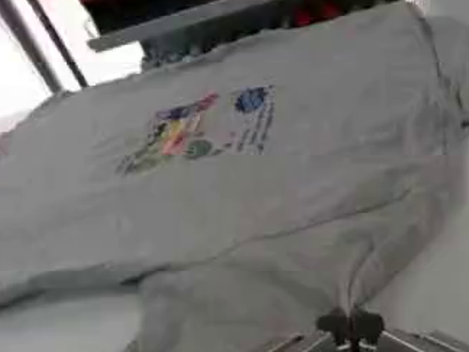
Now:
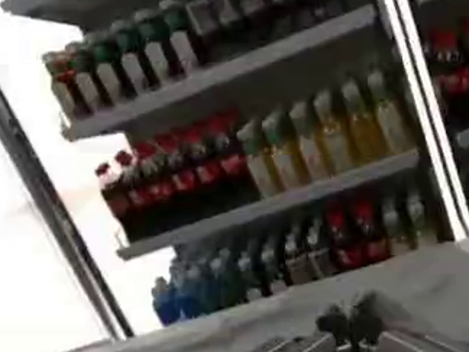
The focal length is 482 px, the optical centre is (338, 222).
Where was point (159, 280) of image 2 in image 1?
[131, 74]
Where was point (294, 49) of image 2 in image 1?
out of view
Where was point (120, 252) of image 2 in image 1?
[91, 43]
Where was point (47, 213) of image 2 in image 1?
[1, 5]
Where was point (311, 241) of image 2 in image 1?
hidden
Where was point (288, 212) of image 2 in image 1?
[257, 9]
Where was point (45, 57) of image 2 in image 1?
out of view
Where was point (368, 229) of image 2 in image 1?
hidden
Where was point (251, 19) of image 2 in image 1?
out of view
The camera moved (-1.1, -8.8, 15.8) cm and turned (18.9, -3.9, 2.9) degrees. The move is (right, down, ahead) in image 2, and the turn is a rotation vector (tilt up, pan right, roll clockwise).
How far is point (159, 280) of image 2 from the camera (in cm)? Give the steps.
Same point in image 1: (131, 74)
Lens distortion: small
With the camera's turn undone = (131, 74) rotated by (-18.9, 3.9, -2.9) degrees = (174, 248)
Parallax in y = 248 - 280 = -32 px
Pixels from centre = 248 - 222 = 26 px
Depth = (focal length * move down - pixels from centre * move ahead) / parallax = (482 * (-8.8) - 26 * 15.8) / (-32) = (-4241.6 - 410.8) / (-32) = -4652.4 / (-32) = 145.4 cm
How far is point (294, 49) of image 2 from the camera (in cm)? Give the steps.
Same point in image 1: out of view, so can't triangulate
Depth ~ 115.6 cm
